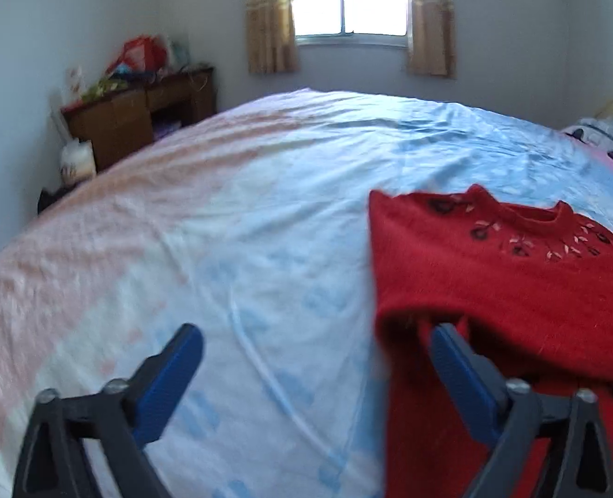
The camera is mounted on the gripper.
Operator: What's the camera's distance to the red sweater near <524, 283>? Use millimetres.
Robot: 164 mm.
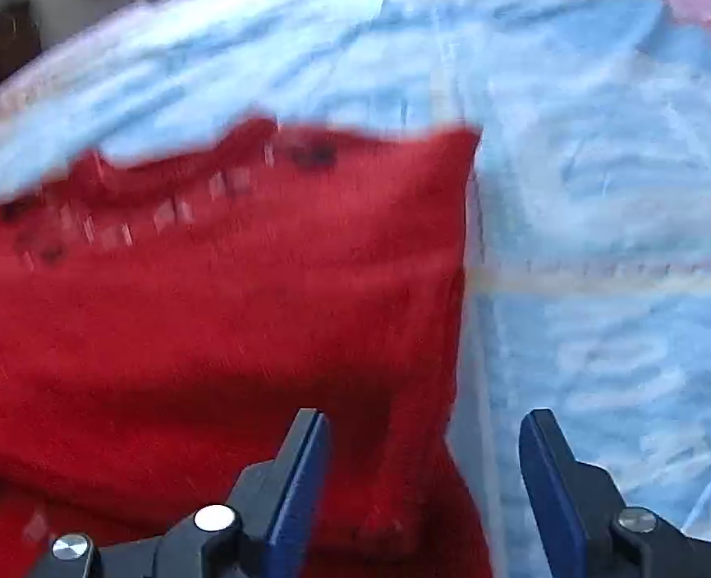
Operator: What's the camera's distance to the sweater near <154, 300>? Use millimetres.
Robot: 198 mm.
